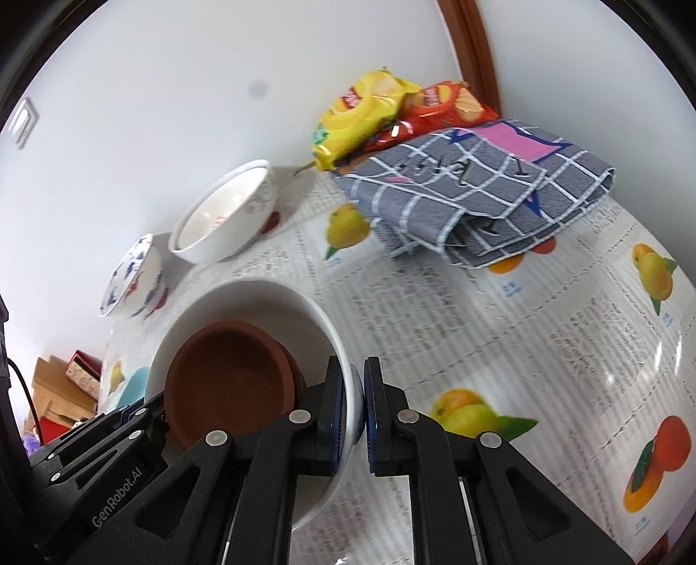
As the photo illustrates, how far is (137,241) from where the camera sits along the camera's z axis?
0.40 m

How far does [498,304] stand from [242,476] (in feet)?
0.65

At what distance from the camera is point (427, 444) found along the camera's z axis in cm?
6.4

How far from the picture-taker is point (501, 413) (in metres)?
0.14

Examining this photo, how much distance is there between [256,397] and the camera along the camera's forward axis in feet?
0.38

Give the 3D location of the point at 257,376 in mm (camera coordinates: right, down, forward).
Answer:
(-46, 39, 119)

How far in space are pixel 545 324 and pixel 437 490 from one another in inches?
6.75

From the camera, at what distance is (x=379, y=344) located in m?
0.21

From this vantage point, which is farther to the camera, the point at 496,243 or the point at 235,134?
the point at 235,134

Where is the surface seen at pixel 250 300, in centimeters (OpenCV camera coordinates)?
(-5.3, 0.2, 13.0)

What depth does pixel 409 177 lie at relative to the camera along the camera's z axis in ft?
0.83

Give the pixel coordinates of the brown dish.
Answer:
[226,382]

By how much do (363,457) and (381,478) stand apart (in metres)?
0.02

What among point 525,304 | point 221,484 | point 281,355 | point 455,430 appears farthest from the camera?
point 525,304

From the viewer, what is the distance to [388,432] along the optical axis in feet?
0.24

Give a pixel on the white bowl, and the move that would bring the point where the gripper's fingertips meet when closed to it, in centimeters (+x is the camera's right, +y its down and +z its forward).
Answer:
[261,299], offset (-4.7, -3.5, -0.1)

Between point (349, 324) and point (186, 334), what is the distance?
0.438 ft

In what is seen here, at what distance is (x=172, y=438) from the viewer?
10.0 centimetres

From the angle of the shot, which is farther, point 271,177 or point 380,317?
point 271,177
